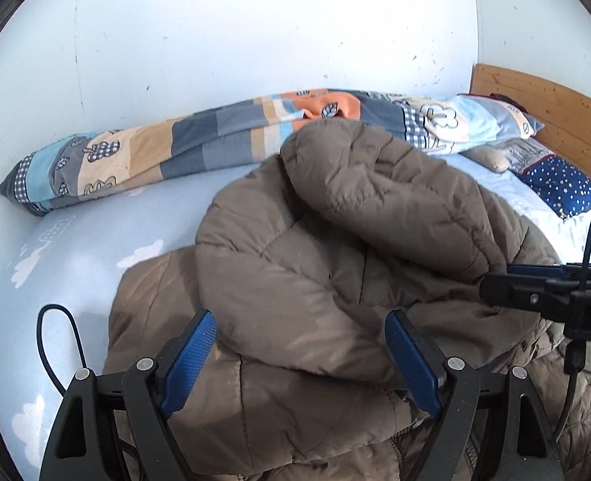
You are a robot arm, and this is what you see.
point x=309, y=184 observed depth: 14.8 cm
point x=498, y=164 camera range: 53.0 cm
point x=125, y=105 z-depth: 74.4 cm
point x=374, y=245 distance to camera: 14.0 cm
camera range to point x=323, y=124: 17.7 cm
